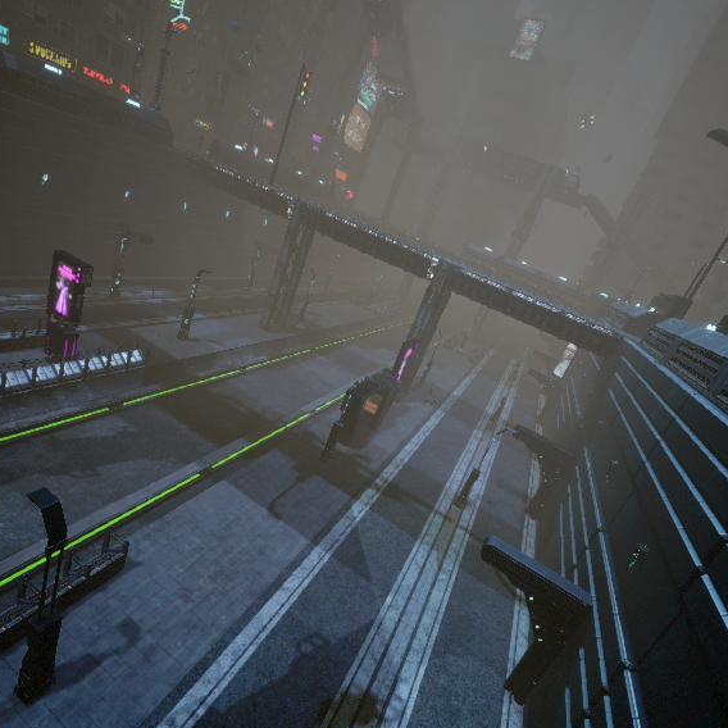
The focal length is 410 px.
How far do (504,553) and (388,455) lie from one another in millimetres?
12891

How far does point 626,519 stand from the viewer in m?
14.1

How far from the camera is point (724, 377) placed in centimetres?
1260

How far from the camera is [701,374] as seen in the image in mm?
14584

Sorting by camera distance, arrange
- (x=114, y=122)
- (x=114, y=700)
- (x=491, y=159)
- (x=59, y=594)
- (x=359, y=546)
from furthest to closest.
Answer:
(x=491, y=159) > (x=114, y=122) > (x=359, y=546) > (x=59, y=594) > (x=114, y=700)

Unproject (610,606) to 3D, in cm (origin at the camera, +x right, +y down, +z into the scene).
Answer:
(721, 705, 1196)

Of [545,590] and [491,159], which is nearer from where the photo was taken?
[545,590]

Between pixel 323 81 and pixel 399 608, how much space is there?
7085cm

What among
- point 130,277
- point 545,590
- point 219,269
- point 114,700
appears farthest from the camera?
point 219,269

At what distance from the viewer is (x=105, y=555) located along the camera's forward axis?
1409cm

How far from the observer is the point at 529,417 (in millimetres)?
42537

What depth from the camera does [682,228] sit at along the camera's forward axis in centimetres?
6998

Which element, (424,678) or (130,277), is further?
(130,277)

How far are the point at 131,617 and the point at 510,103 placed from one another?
306ft

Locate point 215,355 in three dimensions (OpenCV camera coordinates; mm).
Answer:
(-10937, -695, 30993)

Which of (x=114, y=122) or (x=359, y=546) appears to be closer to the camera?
(x=359, y=546)

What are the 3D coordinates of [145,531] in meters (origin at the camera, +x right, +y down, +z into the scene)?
(-8.06, 6.16, 15.85)

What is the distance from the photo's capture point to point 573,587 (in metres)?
13.4

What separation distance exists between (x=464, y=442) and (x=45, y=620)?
26.5 meters

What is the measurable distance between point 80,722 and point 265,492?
31.9ft

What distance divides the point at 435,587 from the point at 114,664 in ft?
38.7

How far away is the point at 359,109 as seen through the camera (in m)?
73.1

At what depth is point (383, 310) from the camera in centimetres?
6095
